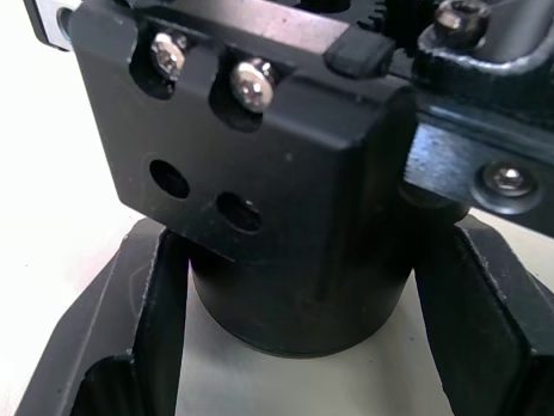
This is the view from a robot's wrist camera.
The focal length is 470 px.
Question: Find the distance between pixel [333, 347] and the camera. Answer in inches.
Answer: 3.3 inches

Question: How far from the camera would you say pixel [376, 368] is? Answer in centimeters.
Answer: 9.2 centimeters

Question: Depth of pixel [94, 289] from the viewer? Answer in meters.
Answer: 0.066 meters

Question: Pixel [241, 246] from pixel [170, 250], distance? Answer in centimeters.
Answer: 1.8 centimeters

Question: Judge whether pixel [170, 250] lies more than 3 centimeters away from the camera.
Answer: yes

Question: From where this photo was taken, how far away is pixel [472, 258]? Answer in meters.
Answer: 0.068 meters

